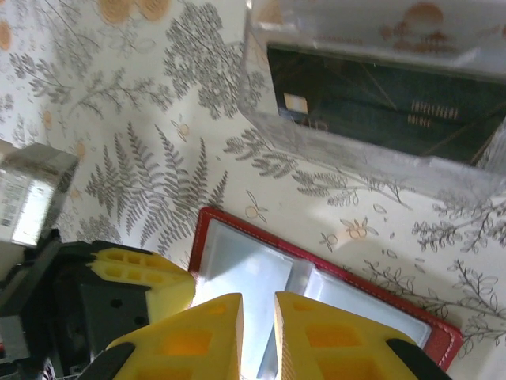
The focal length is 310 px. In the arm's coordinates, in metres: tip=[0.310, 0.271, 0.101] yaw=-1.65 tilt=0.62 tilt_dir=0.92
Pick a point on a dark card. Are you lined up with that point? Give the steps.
Dark card: pixel (379, 111)
Going straight down, the gripper lands at: (339, 237)
Error right in the picture: about 0.024 m
Error up in the picture: about 0.061 m
Picture right, in the arm's axes = (cos(yaw), sin(yaw)) = (cos(-1.65), sin(-1.65)) = (-0.079, -0.997)
Picture up, in the arm's axes = (-sin(yaw), cos(yaw)) = (0.997, -0.079)
Move = error right * picture right + error up * picture up = 0.024 * (-0.079, -0.997) + 0.061 * (0.997, -0.079) = (0.059, -0.029) m
Goal = tip + move = (0.310, 0.271) + (0.059, -0.029) = (0.369, 0.242) m
Length of the move = sqrt(0.059^2 + (-0.029)^2) = 0.066 m
Lined up (within 0.02 m)? 0.066 >= 0.02, so no
